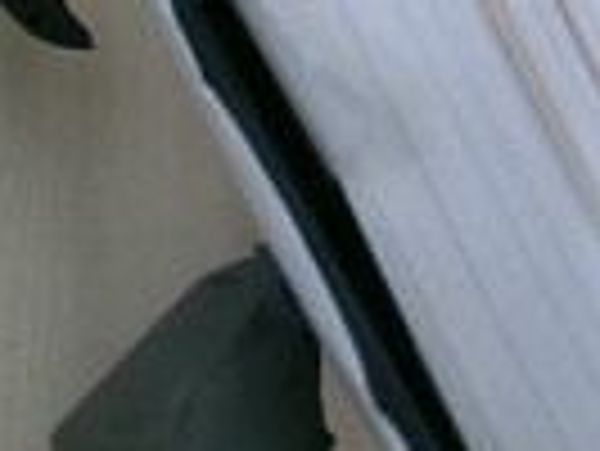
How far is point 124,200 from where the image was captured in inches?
11.77

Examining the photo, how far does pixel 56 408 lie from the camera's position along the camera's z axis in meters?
0.282

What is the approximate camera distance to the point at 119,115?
308mm

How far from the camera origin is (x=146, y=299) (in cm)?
28.8

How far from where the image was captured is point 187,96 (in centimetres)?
30.6

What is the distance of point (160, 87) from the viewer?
0.309 meters
